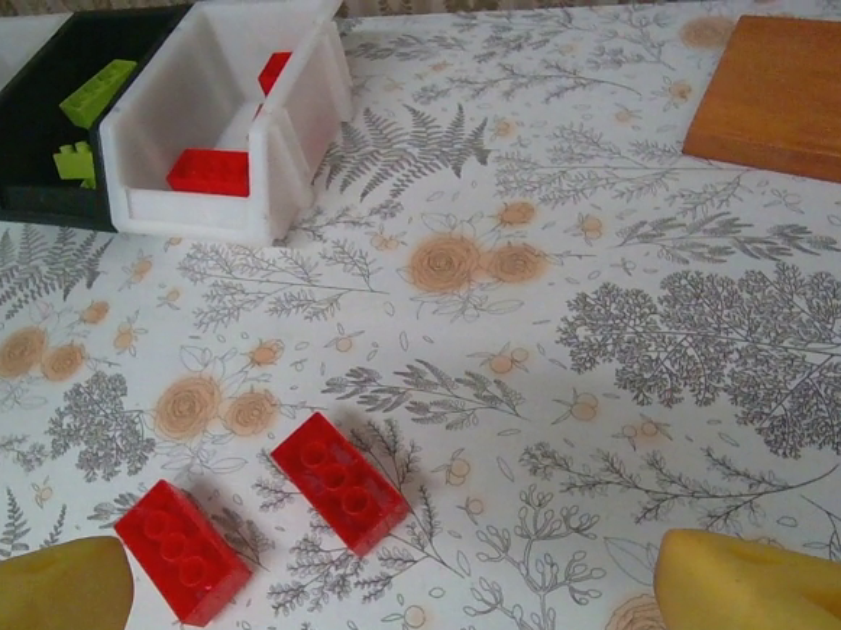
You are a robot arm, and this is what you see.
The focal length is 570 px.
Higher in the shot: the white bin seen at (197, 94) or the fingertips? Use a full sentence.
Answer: The white bin seen at (197, 94) is higher in the shot.
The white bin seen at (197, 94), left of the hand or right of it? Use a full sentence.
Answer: Aligning the TCP with the white bin seen at (197, 94) requires a shift to the left.
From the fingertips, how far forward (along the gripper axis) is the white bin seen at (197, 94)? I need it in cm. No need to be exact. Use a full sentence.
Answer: Counting only the direction the gripper points, the white bin seen at (197, 94) is ahead of the jaw tips by 39 cm.
